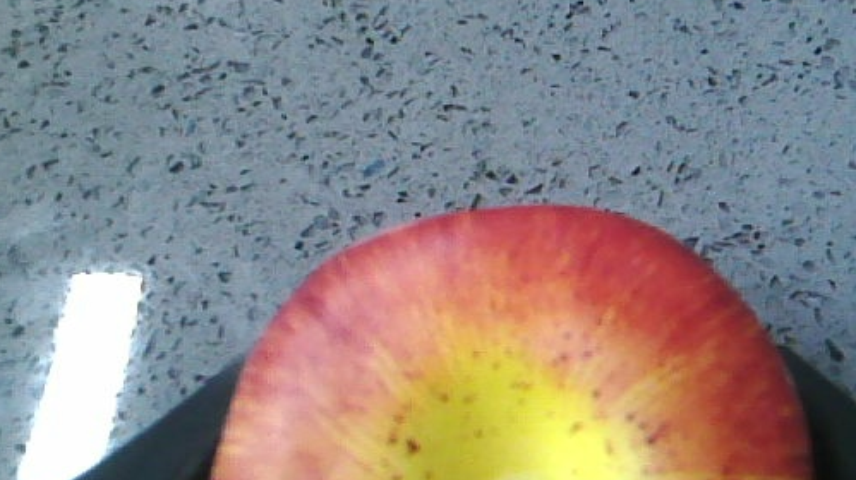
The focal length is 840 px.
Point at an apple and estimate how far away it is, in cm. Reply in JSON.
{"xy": [512, 417], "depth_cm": 7.8}
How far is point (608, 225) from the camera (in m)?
0.090
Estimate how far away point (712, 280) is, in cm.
8.9
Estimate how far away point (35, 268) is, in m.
0.159
